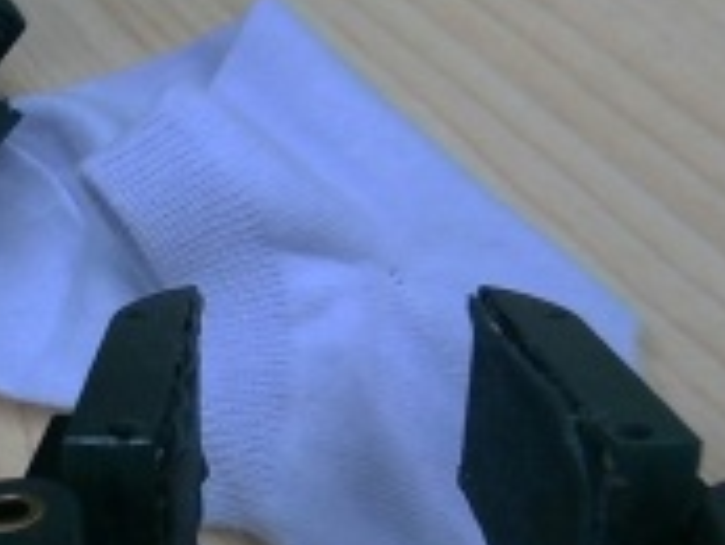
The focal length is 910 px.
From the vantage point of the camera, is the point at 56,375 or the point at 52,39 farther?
the point at 52,39

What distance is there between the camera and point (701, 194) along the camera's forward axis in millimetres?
176

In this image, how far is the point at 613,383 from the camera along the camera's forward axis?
83mm

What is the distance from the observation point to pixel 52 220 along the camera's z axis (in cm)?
16.2

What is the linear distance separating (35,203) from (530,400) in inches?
4.38

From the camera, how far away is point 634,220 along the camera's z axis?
17.3cm

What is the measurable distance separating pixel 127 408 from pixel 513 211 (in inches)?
4.04

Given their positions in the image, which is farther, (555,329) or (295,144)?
(295,144)

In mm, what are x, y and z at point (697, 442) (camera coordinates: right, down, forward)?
(26, 13, 74)

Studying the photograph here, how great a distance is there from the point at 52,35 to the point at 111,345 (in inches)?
5.38

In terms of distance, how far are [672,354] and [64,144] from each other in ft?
0.366

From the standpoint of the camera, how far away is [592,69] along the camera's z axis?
195 mm

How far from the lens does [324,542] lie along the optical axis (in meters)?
0.127

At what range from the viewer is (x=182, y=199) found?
141 millimetres

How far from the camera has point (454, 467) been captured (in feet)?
0.454

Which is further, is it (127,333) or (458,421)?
(458,421)

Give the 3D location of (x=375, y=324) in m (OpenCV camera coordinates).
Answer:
(0.002, 0.008, 0.142)
